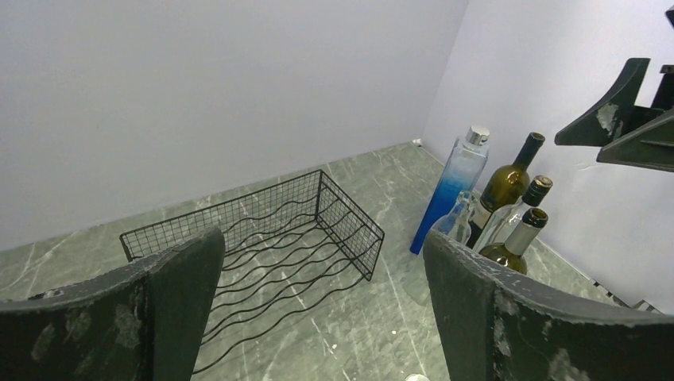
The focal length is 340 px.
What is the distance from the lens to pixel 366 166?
984mm

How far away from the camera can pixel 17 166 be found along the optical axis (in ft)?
1.850

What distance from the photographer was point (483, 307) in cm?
9.0

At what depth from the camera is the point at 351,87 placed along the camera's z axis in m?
0.856

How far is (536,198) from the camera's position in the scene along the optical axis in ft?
1.818

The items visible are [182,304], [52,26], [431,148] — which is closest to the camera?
[182,304]

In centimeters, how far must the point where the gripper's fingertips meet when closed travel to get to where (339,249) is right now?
59.9

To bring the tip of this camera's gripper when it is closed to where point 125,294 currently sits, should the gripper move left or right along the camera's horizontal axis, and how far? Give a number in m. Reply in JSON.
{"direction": "left", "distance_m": 0.042}

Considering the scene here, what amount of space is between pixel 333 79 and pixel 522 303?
2.609 feet

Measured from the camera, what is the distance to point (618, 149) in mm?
323

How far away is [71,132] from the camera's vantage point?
57.8cm

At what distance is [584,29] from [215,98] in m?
0.768

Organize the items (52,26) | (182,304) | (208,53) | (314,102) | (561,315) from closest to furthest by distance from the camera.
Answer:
(561,315) < (182,304) < (52,26) < (208,53) < (314,102)

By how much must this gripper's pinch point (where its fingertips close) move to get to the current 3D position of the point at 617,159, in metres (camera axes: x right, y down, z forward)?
(0.277, -0.050, 0.177)

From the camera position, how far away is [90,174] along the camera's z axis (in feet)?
2.086

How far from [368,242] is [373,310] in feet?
0.549

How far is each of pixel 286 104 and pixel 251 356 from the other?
52.1 cm

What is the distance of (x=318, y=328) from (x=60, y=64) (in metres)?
0.586

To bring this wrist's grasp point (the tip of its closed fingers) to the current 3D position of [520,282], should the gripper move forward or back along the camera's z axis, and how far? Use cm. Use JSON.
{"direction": "back", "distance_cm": 6.0}

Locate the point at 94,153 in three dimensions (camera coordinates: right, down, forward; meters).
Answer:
(-0.439, -0.071, 0.619)

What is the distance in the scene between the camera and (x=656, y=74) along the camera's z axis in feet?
2.076

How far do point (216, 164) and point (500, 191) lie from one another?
61.2 cm

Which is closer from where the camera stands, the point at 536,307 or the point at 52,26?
the point at 536,307

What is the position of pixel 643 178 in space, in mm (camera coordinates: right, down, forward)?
(622, -30, 687)

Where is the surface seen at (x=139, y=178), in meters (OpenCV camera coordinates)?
(-0.400, -0.028, 0.694)

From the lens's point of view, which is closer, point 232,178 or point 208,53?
point 208,53
